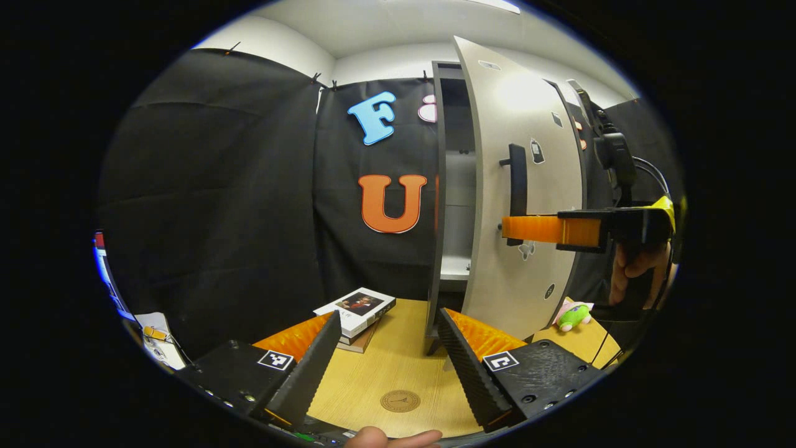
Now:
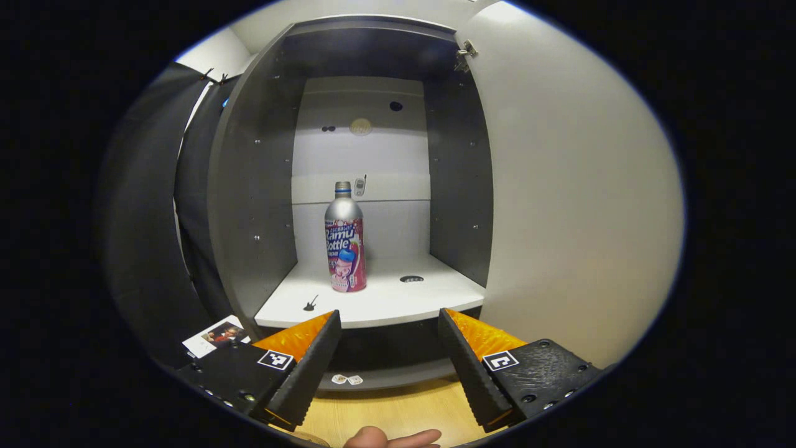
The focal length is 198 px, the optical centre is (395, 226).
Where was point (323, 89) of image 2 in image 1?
[456, 118]
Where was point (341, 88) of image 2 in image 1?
[470, 119]
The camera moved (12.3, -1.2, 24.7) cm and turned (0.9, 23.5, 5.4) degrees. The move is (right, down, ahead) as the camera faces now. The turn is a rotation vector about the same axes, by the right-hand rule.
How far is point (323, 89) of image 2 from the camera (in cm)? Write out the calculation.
Match in image 1: (456, 118)
Lens distortion: too large to triangulate
Estimated depth ≈ 40.6 cm
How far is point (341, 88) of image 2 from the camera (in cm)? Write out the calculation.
Match in image 1: (470, 119)
Lens distortion: too large to triangulate
Estimated depth ≈ 41.8 cm
